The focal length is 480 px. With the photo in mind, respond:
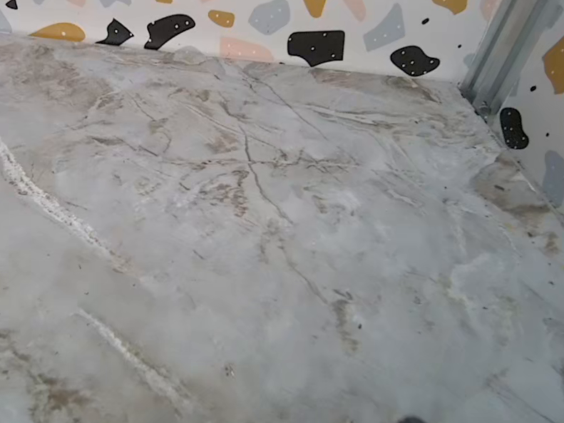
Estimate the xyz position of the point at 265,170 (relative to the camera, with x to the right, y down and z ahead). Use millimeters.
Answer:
(-14, -27, 334)

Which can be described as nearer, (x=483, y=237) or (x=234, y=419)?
(x=234, y=419)

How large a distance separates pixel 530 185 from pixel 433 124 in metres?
0.078

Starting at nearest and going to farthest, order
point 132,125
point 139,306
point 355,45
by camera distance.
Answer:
point 139,306 → point 132,125 → point 355,45

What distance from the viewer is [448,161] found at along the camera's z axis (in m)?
0.395

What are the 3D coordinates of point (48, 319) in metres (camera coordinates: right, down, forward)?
(-0.110, 0.048, 0.211)

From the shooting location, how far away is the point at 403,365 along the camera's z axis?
10.00 inches

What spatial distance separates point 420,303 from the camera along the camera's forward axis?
0.285m

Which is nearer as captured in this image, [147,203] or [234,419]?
[234,419]

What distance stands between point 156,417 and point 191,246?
0.093 m

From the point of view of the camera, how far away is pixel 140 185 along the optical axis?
0.291 meters

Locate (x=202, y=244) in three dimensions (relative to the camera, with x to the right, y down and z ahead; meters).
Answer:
(-0.046, 0.017, 0.271)

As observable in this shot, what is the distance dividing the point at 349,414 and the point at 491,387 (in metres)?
0.073

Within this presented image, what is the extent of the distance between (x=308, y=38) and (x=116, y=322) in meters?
0.354

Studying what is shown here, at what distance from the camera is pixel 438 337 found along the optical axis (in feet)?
0.891

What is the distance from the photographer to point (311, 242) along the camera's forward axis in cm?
29.6

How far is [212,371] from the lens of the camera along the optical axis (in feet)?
0.723

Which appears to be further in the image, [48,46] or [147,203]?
[48,46]

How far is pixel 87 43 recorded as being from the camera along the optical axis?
0.404 metres

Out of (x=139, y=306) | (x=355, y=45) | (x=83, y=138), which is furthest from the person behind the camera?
(x=355, y=45)

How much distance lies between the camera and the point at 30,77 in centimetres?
34.4

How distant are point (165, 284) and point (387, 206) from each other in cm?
16.0

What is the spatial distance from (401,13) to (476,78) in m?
0.099
